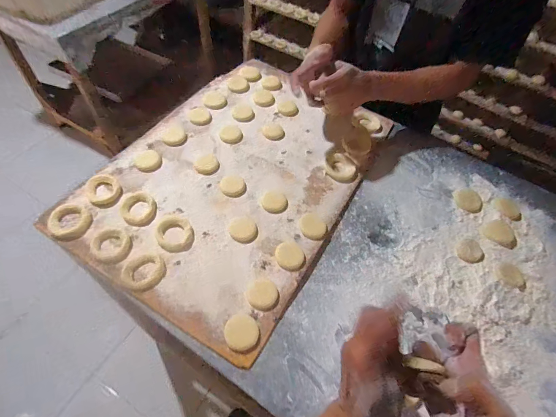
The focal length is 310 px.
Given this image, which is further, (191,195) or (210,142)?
(210,142)

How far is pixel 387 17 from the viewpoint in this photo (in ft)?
2.200

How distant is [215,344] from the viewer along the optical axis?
17.01 inches

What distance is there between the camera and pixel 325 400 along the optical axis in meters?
0.403

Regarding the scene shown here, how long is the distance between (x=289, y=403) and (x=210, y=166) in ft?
1.371

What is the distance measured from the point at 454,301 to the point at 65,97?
2138 mm

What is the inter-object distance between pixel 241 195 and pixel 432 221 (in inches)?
14.35

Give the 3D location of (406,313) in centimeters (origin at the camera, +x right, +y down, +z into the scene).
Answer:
(20.1, 16.5, 49.1)

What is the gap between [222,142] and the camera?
2.125ft

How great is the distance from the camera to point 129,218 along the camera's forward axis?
53.1 cm

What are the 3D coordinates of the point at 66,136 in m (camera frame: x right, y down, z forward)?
(-1.300, -0.442, 1.920)

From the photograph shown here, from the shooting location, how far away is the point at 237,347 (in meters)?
0.431

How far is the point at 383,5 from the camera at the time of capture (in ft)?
2.183

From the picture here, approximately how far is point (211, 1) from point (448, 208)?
183.3cm

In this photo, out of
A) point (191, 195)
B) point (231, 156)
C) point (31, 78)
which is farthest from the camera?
point (31, 78)

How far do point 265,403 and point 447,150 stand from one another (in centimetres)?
63.4

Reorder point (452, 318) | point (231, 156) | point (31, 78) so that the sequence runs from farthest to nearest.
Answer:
point (31, 78) > point (231, 156) > point (452, 318)

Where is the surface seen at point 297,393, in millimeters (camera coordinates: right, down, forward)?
(26, 242, 408)

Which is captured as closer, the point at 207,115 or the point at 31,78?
the point at 207,115

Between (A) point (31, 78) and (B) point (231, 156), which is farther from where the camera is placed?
(A) point (31, 78)

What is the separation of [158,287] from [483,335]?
492 mm

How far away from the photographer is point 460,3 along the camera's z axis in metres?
0.583

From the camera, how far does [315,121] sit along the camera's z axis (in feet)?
2.327
